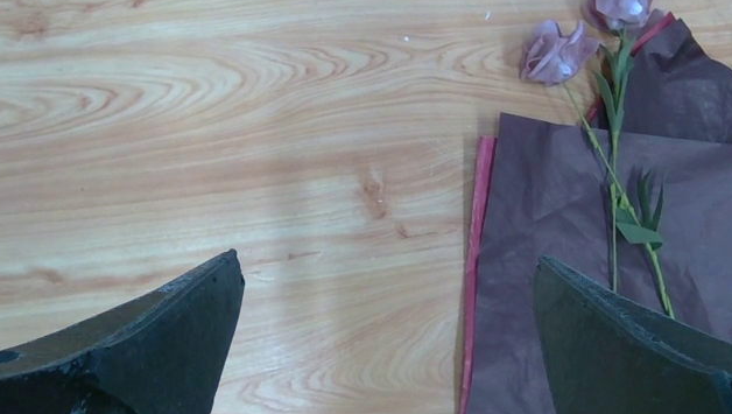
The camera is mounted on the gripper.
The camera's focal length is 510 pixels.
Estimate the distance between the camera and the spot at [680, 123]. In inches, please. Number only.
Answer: 14.2
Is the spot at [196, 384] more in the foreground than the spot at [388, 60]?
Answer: Yes
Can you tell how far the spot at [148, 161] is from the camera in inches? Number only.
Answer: 13.3
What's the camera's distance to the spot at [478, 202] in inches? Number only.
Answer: 13.3
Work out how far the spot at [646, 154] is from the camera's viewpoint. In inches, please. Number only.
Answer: 13.4
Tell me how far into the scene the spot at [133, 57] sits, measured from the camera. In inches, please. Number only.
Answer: 13.6
